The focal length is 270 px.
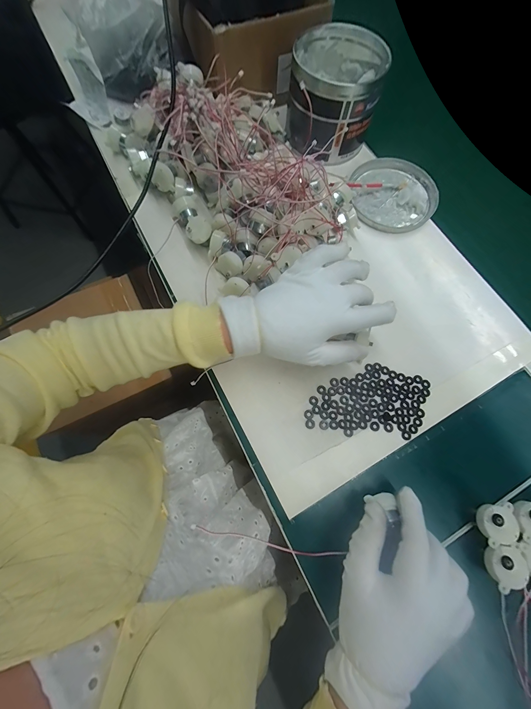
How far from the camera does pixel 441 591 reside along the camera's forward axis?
0.217 metres

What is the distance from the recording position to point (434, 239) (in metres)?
0.397

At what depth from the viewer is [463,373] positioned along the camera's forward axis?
33.2cm

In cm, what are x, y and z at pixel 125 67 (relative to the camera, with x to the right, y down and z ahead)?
(-21.5, -44.0, 41.9)

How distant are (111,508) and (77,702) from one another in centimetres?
9.0

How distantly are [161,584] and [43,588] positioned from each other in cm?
7.4

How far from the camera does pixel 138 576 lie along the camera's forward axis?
17.8 centimetres

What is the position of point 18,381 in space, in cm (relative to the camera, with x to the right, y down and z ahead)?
(-19.6, 2.2, 21.7)

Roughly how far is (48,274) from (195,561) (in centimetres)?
150.9

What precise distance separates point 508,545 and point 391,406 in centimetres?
15.6

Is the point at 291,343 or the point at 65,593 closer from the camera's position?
the point at 65,593

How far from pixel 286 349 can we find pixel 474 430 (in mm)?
245

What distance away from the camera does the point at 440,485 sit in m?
0.296

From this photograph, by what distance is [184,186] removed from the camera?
0.370 metres

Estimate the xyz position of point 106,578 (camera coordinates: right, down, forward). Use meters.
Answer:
(-0.095, 0.135, 0.164)

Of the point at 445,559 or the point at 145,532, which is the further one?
the point at 445,559

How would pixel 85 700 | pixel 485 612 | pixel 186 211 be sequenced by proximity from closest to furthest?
pixel 85 700
pixel 485 612
pixel 186 211

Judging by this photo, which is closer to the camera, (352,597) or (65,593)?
(65,593)

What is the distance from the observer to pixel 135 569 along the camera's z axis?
180 mm

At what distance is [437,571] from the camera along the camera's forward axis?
0.729 feet

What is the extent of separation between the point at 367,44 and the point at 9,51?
0.964 meters

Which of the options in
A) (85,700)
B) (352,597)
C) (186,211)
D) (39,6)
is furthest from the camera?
(39,6)

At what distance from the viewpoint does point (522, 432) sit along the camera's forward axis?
314 mm
